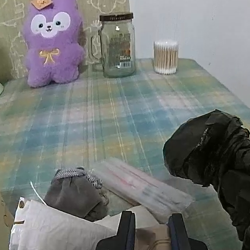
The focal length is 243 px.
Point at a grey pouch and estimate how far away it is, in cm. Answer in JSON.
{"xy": [74, 196], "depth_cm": 20.1}
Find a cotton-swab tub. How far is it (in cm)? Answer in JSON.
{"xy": [166, 56], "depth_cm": 50.3}
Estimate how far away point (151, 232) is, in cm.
11.4
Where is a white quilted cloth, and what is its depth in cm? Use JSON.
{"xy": [52, 232], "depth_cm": 10.0}
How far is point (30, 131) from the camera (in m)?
0.35
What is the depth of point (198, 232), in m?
0.21
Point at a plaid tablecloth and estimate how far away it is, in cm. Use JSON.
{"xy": [107, 109], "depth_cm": 39.3}
